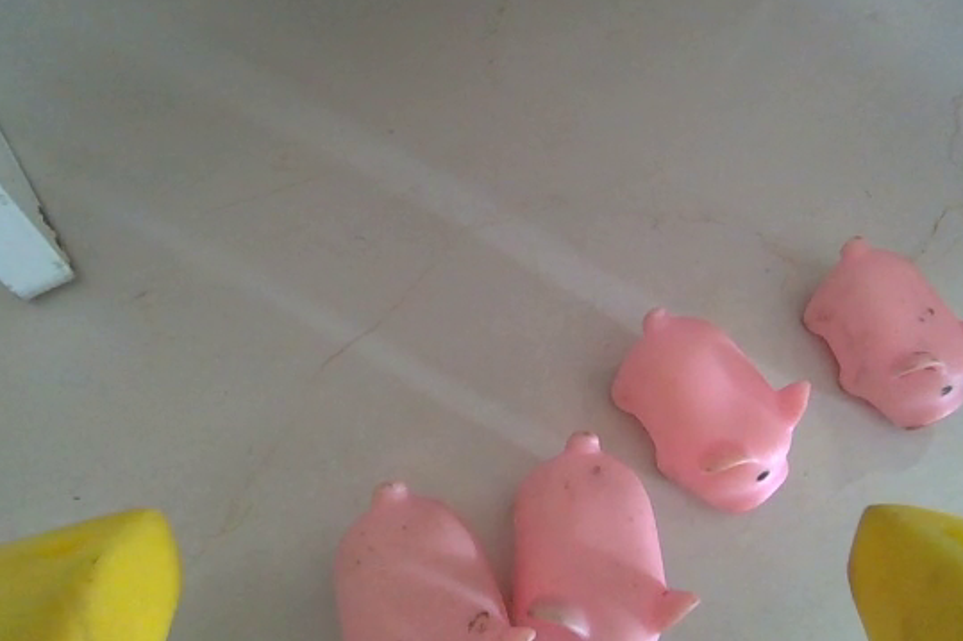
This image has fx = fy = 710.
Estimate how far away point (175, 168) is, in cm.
17.7
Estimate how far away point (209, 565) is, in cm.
14.2
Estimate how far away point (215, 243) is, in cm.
17.1
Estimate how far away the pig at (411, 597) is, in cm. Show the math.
True size ≈ 3.0 cm
Endpoints: (336, 597), (501, 597)
Apparent size = 501 - 336 = 165 px
Distance from the camera = focal length * true size / apparent size = 710 * 3.0 / 165 = 12.9 cm
